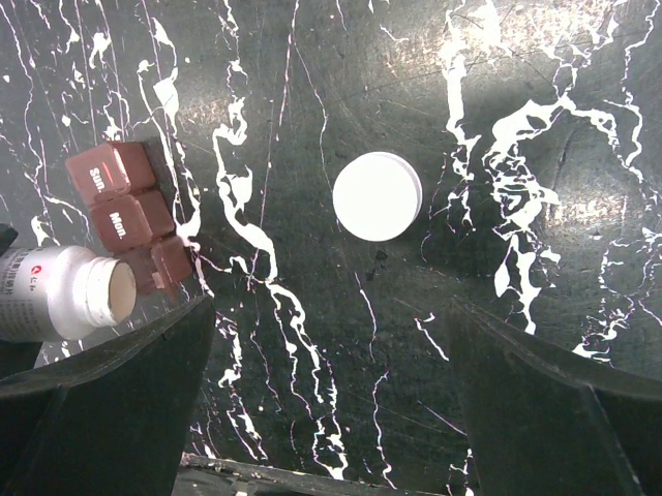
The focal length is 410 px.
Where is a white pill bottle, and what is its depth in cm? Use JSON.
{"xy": [60, 291], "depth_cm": 19.4}
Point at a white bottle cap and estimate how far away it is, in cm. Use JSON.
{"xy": [378, 190], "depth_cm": 17.9}
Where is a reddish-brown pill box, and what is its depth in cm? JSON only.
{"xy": [114, 169], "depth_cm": 21.4}
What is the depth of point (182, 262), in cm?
24.1
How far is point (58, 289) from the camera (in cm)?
19.4
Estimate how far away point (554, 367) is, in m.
0.082
